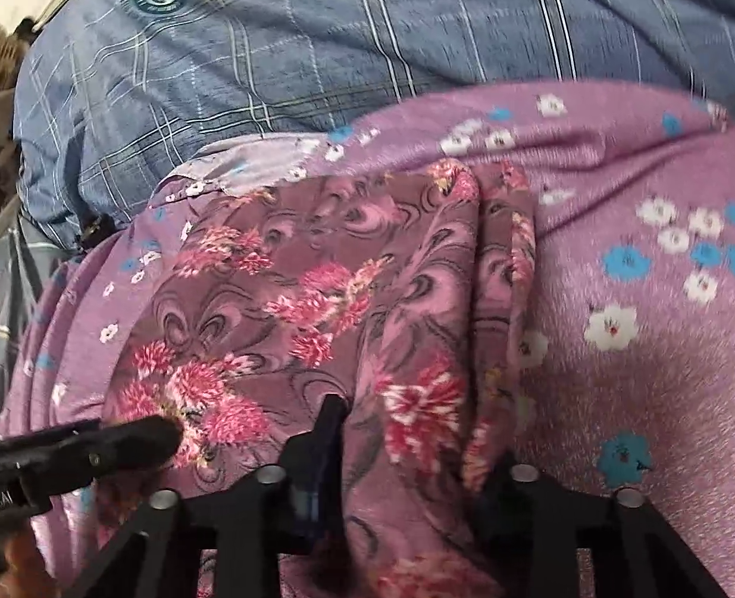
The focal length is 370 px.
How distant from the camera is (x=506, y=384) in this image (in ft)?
0.344

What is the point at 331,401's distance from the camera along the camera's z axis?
0.110m

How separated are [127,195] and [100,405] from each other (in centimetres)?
35.8

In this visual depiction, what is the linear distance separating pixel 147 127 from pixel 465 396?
472mm

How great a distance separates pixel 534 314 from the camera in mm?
151

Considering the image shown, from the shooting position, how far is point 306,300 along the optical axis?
0.168 metres

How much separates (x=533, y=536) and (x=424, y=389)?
4.9 cm

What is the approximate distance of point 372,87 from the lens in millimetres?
301

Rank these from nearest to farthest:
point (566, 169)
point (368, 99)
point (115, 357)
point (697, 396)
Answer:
point (697, 396)
point (566, 169)
point (115, 357)
point (368, 99)

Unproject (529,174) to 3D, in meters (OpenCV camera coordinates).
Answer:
(0.101, -0.080, 0.205)

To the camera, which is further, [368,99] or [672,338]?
[368,99]

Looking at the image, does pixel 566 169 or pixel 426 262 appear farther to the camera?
pixel 566 169

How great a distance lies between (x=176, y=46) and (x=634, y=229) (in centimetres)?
46.7

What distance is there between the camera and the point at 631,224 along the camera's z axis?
0.528ft

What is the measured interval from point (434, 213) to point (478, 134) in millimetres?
96

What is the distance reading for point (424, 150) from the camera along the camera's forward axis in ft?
0.759

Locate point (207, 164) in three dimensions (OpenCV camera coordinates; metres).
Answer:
(-0.178, -0.148, 0.358)

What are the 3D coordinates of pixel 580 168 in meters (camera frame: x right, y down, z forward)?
(0.135, -0.085, 0.196)

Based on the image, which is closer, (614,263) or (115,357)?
(614,263)

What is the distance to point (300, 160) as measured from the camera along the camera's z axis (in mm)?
307

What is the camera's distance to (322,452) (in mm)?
89

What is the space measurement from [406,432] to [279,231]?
15.6 centimetres

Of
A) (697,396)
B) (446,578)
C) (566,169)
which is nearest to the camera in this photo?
(446,578)
